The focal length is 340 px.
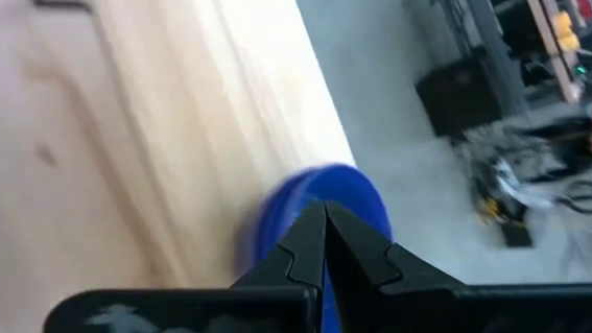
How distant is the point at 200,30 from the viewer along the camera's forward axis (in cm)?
26.7

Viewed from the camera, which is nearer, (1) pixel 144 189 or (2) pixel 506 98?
(1) pixel 144 189

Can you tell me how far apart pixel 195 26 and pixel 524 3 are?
301.8cm

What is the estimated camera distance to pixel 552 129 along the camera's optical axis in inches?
102.47

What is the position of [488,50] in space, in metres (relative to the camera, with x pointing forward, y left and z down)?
(2.574, -1.484, -0.894)

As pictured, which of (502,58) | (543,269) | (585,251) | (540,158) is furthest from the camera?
(585,251)

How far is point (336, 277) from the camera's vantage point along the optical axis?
88mm

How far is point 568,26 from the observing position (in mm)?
2287

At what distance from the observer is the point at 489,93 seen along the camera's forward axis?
7.079 ft

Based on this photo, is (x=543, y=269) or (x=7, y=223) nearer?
(x=7, y=223)

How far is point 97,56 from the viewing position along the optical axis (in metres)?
0.35

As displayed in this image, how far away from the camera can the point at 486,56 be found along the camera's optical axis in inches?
101.28

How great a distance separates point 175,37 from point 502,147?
3.16 metres

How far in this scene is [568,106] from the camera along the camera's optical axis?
2.51 metres

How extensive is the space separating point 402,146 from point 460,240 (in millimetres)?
805

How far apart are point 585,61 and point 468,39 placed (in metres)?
0.81

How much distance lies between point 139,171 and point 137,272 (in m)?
0.10

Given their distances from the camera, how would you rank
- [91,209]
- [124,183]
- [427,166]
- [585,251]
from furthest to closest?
1. [585,251]
2. [427,166]
3. [124,183]
4. [91,209]

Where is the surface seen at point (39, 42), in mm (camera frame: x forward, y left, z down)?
(322, 246, -119)

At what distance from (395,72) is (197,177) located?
89.02 inches

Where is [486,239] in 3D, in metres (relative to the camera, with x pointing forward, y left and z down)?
(2.542, -1.439, 0.553)

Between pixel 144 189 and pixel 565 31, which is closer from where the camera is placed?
pixel 144 189

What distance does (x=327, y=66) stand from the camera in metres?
1.83
